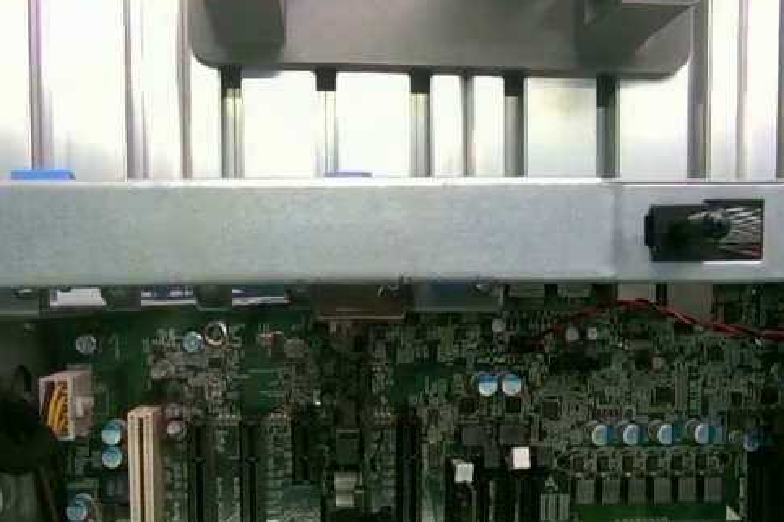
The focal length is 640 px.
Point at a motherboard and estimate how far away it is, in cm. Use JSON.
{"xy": [560, 436], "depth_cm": 25.6}
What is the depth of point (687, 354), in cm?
25.6
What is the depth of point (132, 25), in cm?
26.2
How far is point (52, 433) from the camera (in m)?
0.213
